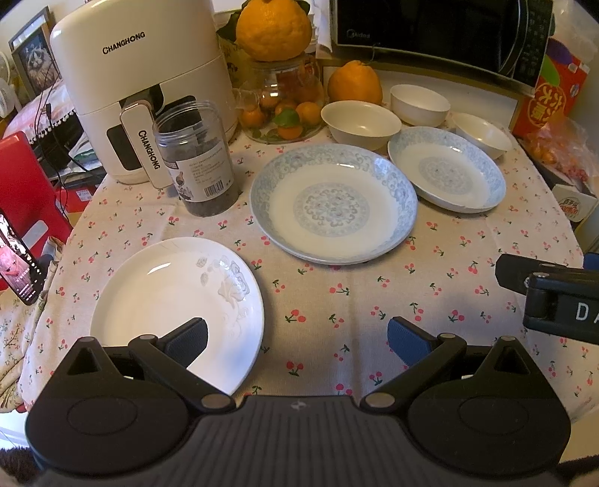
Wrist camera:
**Question:** camera-to-surface at (x=89, y=155) minus camera-to-white plate located at (x=176, y=296)? A rough figure will do.
**Answer:** 34 centimeters

**Question:** how far is it the surface at (x=204, y=391) to the white plate located at (x=176, y=296)
A rough figure will do.
**Answer:** 21 centimeters

**Question:** Determine the distance from the surface at (x=483, y=280) to the surface at (x=437, y=79). A rough figure will do.
**Answer:** 44 centimeters

**Question:** Does the surface at (x=483, y=280) or the surface at (x=204, y=391) sit farther from the camera?
**Answer:** The surface at (x=483, y=280)

**Question:** From where the camera stands, is the surface at (x=182, y=168) or the surface at (x=437, y=79) closer?
**Answer:** The surface at (x=182, y=168)

